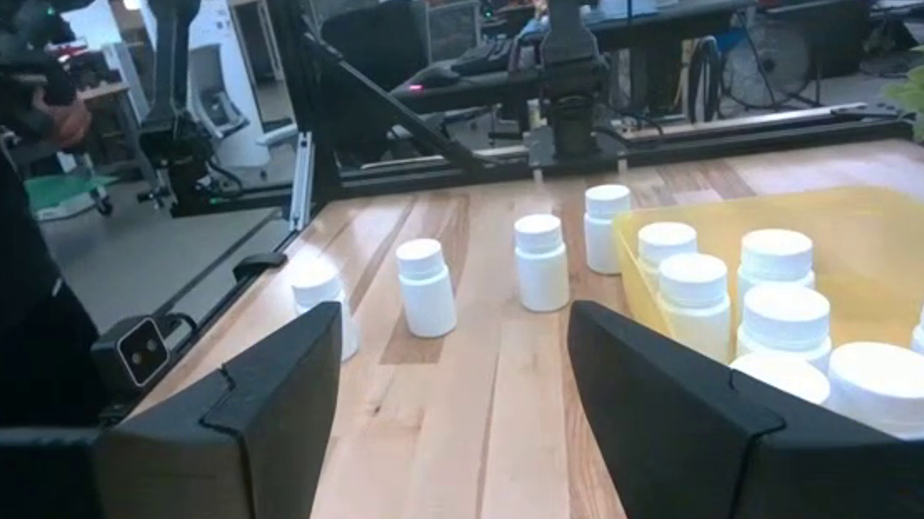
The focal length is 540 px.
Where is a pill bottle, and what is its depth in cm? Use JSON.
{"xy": [694, 299], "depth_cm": 31.1}
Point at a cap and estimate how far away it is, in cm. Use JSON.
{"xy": [788, 309], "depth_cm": 26.4}
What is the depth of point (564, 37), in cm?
66.3
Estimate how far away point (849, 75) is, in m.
3.41
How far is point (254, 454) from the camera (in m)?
0.06
